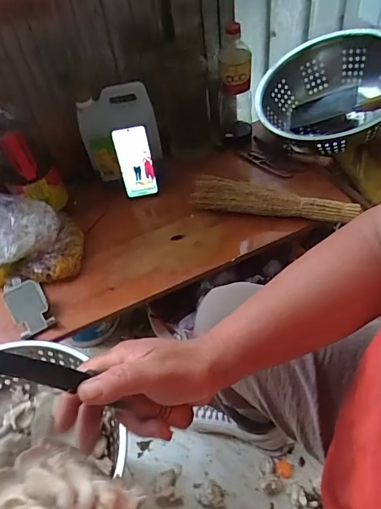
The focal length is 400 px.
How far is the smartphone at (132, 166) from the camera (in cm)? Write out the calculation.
Edges: (127, 127), (143, 197)
Actual size parallel to the image plane ≈ 15.7 cm
Size in pixels = √((143 − 127)² + (197 − 127)²) = 72 px
Distance = focal length × actual size ÷ size in pixels = 400 × 15.7 ÷ 72 = 87.2 cm
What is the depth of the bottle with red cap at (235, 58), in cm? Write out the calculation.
Edges: (235, 21), (234, 95)
Actual size parallel to the image plane ≈ 16.2 cm
Size in pixels = √((235 − 234)² + (95 − 21)²) = 74 px
Distance = focal length × actual size ÷ size in pixels = 400 × 16.2 ÷ 74 = 87.6 cm
